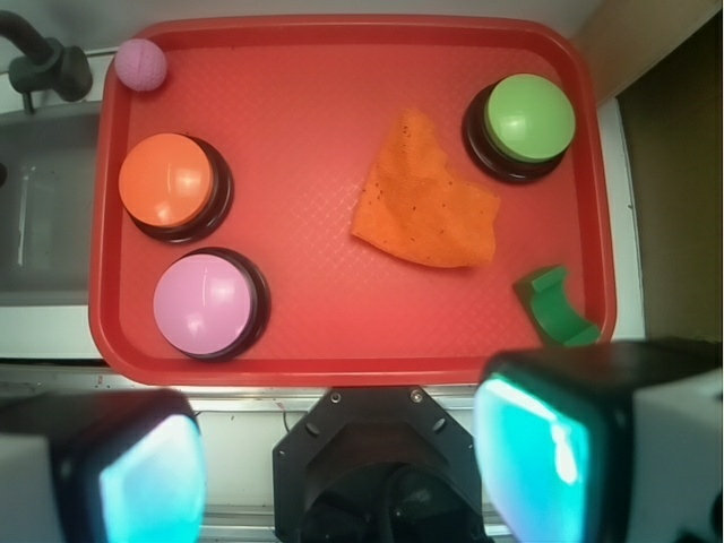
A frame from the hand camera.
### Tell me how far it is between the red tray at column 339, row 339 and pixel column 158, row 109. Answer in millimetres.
around 246 mm

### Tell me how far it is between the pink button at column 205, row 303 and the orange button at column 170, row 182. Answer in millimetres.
around 93 mm

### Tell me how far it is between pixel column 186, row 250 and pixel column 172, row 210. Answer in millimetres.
around 38 mm

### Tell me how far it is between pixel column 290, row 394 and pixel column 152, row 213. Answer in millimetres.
around 168 mm

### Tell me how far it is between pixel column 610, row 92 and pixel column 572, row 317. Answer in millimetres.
around 190 mm

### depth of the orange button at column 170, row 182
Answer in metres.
around 0.266 m

